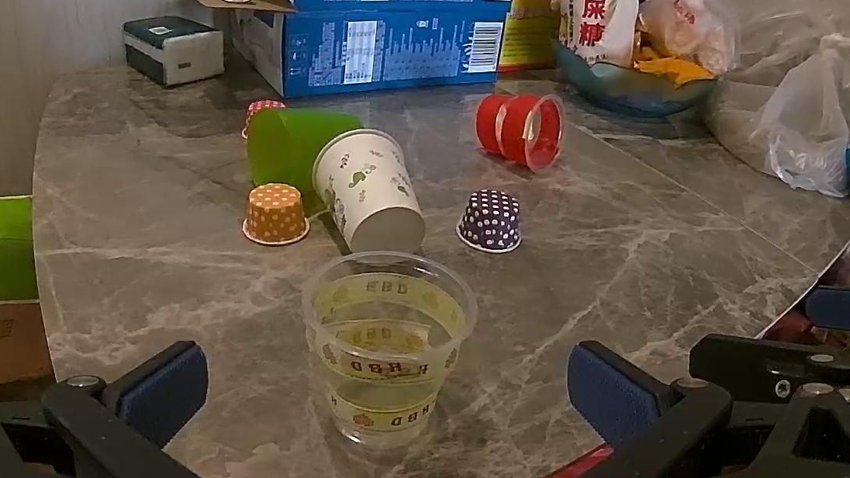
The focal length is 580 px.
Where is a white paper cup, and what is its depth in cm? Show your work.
Position in the image: (362, 184)
Edge pixels: (328, 209), (411, 182)
Span in pixels = √((411 − 328)² + (209 − 182)²) = 87 px
Actual span ≈ 6.0 cm
Distance from the camera = focal length × actual span / span in pixels = 580 × 6.0 / 87 = 40.0 cm
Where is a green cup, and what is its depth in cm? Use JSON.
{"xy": [285, 138], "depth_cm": 43.3}
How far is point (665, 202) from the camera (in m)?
0.523
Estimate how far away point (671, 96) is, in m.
0.670
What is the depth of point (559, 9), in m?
0.734
